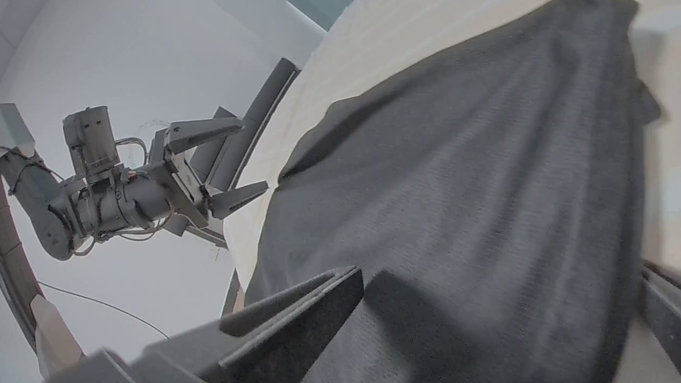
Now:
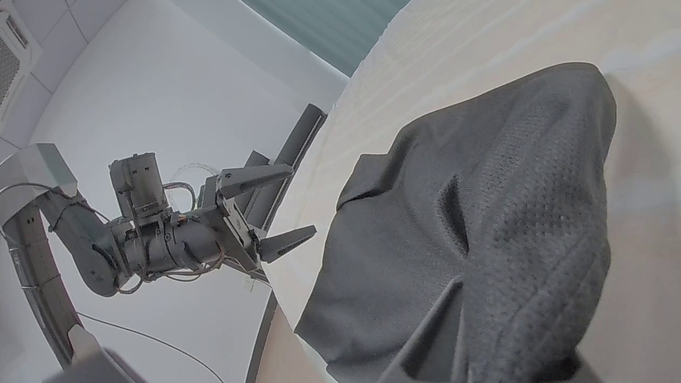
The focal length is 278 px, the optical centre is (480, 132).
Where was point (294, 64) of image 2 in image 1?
[269, 15]
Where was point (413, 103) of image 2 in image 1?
[462, 11]
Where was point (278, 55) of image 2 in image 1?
[252, 4]
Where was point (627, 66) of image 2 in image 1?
out of view
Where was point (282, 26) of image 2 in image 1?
out of view
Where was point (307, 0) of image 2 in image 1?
out of view
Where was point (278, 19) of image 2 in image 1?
out of view
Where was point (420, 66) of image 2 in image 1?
out of view
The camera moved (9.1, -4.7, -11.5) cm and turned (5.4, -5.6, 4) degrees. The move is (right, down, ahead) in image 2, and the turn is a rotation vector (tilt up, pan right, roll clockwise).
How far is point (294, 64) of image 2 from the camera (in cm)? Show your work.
Match in image 1: (269, 15)
Lens distortion: too large to triangulate
Depth by eye ≈ 227.6 cm
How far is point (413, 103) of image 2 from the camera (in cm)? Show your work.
Match in image 1: (462, 11)
Lens distortion: small
With the camera's turn undone = (462, 11) rotated by (-5.4, 5.6, -4) degrees = (482, 42)
Disparity in x = 482 − 413 = 69 px
Pixels from centre = 482 − 480 = 2 px
Depth = (focal length × move right − pixels from centre × move ahead) / disparity = (278 × 9.1 − 2 × (-11.5)) / 69 = (2529.8 − (-23)) / 69 = 2552.8 / 69 = 37.0 cm
